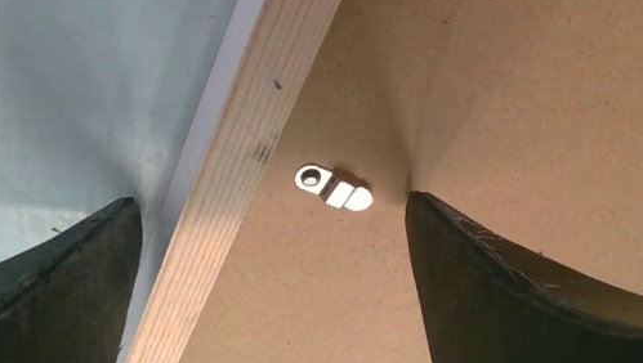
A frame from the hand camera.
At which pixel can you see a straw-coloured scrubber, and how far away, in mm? No straw-coloured scrubber visible
board visible? Yes
Guess how far the spot at pixel <463, 26> is from the lens. 147 mm
Roughly how much farther back than the small metal clip at <334, 187> is the spot at pixel <405, 326>? 47 mm
